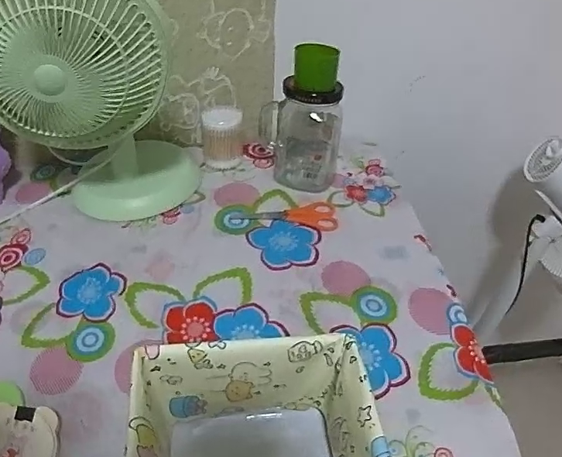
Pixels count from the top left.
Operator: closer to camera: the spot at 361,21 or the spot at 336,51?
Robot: the spot at 336,51
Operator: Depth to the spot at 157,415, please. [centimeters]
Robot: about 30.9 centimetres
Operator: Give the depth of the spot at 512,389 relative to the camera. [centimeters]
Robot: about 126.1 centimetres
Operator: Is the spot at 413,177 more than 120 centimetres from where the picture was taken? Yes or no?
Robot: no
